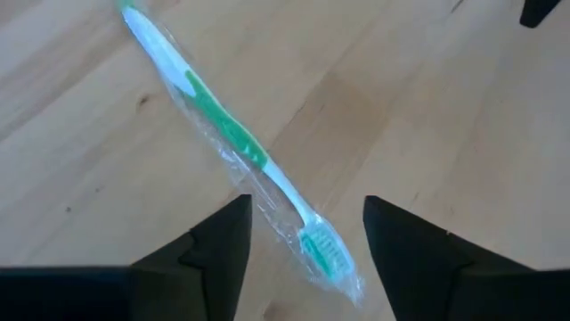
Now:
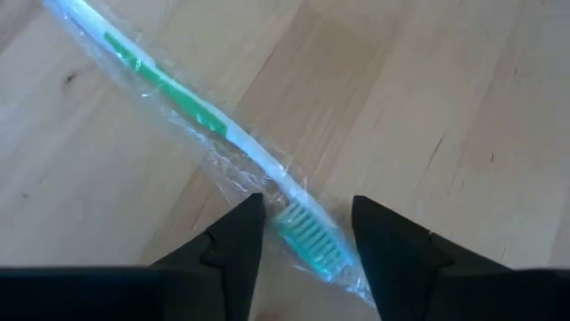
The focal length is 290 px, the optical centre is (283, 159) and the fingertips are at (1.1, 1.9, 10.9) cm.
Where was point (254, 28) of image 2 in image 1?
[290, 85]
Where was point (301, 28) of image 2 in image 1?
[326, 90]
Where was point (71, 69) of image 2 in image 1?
[145, 92]
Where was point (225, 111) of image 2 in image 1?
[263, 146]
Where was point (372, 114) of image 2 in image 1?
[371, 166]
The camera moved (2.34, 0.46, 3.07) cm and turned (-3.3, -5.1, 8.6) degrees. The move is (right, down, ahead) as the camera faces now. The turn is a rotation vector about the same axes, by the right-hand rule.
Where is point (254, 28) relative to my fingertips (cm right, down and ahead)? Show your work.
Match in image 1: (290, 85)
Lens distortion: small
With the camera's turn undone = (290, 85) rotated by (3.3, 5.1, -8.6) degrees = (304, 64)
Disparity in x = 304 - 254 = 50 px
Pixels from centre = 304 - 283 = 21 px
Depth = (focal length × move right - pixels from centre × move ahead) / disparity = (290 × 2.34 - 21 × 3.07) / 50 = (678.6 - 64.47) / 50 = 614.13 / 50 = 12.3 cm
Right of the camera = (x - centre x) × depth / focal length = (254 - 283) × 12.3 / 290 = -1.2 cm
Down from the camera = (y - centre y) × depth / focal length = (28 - 159) × 12.3 / 290 = -5.6 cm
From the fingertips = (right, down, depth) - fingertips = (-1.2, -5.6, 12.3) - (1.1, 1.9, 10.9) = (-2.3, -7.5, 1.4) cm
Is that point where the fingertips would close? no
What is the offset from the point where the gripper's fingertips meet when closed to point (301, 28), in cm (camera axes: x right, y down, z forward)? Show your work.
Match in image 1: (326, 90)
Lens distortion: small
With the camera's turn undone = (326, 90) rotated by (3.3, 5.1, -8.6) degrees = (341, 63)
Disparity in x = 341 - 301 = 40 px
Pixels from centre = 341 - 283 = 58 px
Depth = (focal length × move right - pixels from centre × move ahead) / disparity = (290 × 2.34 - 58 × 3.07) / 40 = (678.6 - 178.06) / 40 = 500.54 / 40 = 12.5 cm
Right of the camera = (x - centre x) × depth / focal length = (301 - 283) × 12.5 / 290 = 0.8 cm
Down from the camera = (y - centre y) × depth / focal length = (28 - 159) × 12.5 / 290 = -5.6 cm
From the fingertips = (right, down, depth) - fingertips = (0.8, -5.6, 12.5) - (1.1, 1.9, 10.9) = (-0.3, -7.5, 1.6) cm
Is that point where the fingertips would close? no
